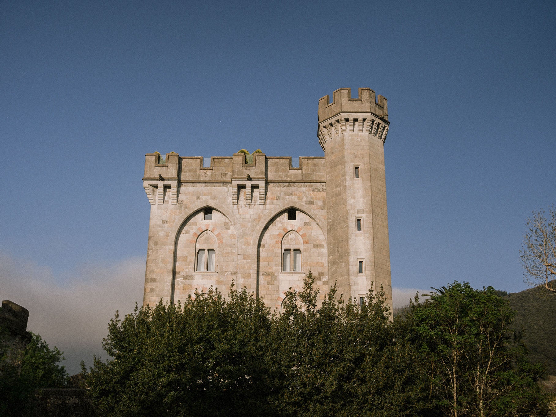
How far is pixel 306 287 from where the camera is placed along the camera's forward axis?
912 inches

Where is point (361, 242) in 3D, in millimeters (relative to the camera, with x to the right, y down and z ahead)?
(4664, 1885, 28991)

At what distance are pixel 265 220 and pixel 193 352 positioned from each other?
11.8m

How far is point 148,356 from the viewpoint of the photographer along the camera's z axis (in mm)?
20865

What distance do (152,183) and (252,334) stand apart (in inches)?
545

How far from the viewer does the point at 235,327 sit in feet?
74.0

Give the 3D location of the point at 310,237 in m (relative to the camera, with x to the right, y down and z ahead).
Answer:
(1.98, 1.77, 31.41)

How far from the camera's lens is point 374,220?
29600mm

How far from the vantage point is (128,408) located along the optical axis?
2043cm

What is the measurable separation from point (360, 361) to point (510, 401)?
6972 mm

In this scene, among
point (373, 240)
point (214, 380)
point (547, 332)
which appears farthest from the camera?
point (547, 332)

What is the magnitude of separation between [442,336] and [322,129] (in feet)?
47.3

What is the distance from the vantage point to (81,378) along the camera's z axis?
109 ft

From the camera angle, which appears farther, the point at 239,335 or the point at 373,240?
the point at 373,240

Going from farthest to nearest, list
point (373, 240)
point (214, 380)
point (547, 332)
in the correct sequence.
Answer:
point (547, 332) → point (373, 240) → point (214, 380)

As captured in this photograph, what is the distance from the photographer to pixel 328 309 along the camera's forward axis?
2289 cm

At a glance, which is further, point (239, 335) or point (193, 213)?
point (193, 213)

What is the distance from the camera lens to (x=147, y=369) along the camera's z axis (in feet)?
67.6

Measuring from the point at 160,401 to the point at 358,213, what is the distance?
49.7 feet

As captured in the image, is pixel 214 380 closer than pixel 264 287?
Yes

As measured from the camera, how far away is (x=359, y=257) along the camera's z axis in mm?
28598

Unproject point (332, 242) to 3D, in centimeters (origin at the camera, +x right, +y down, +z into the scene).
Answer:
(317, 197, 3006)

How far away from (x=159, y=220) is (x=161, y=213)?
479 mm
